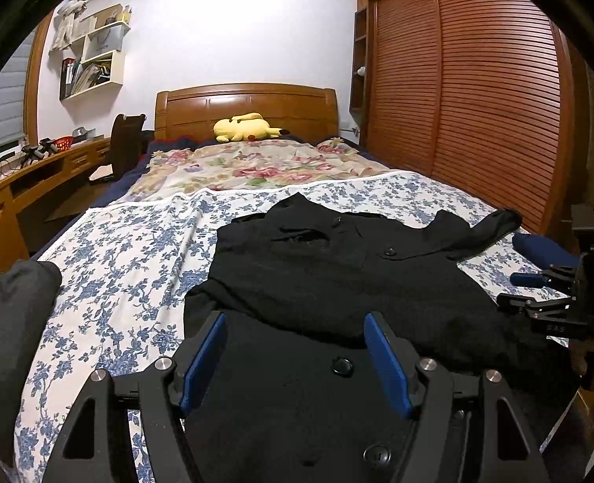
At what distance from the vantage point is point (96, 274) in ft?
1.052

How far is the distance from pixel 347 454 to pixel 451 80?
133.6 centimetres

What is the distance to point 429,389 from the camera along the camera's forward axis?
0.068 metres

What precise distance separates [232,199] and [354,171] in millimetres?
578

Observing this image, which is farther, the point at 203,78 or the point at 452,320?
the point at 203,78

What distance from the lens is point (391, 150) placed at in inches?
51.85

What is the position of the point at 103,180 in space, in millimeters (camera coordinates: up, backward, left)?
(374, -1037, 1105)

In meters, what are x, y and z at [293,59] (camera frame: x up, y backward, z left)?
(1.402, -1.490, 0.029)

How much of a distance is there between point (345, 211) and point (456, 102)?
88.8 cm

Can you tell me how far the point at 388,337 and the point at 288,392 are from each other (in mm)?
134

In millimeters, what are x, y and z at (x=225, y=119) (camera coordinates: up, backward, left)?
(819, -1439, 472)

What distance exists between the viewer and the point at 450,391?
64mm

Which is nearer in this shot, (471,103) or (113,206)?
(113,206)

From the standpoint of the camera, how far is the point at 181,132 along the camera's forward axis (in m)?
1.432

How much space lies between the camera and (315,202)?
2.110 ft

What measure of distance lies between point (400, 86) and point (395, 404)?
1562 mm

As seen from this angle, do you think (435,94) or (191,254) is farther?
(435,94)

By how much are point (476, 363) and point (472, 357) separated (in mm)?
11

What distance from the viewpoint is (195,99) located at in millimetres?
1400

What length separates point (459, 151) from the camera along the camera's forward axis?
2.832ft

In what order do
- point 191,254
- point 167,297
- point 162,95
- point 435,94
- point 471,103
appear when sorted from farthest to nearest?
point 162,95
point 435,94
point 471,103
point 191,254
point 167,297

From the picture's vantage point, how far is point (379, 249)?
436 mm

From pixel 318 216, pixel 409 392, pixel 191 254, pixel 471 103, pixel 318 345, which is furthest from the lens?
pixel 471 103
